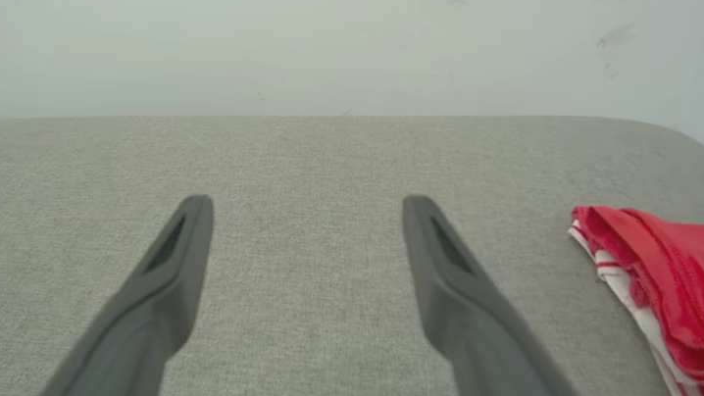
**Question:** Between the point at (254,207) and the point at (232,272), which is further from where the shot was taken?
**Answer:** point at (254,207)

**Question:** Between the point at (127,312) and the point at (685,111), which is further from where the shot was taken?
**Answer:** point at (685,111)

**Question:** Between the point at (441,22) and the point at (282,363), which is further from where the shot was taken?
**Answer:** point at (441,22)

**Question:** Give me the range from the camera to the point at (208,368). I need it in millimetres. A rough figure will do.
**Answer:** 245

**Question:** What is the direct line distance between the point at (232,272) and the point at (127,312), in millimetres? A rough figure will do.
**Answer:** 229

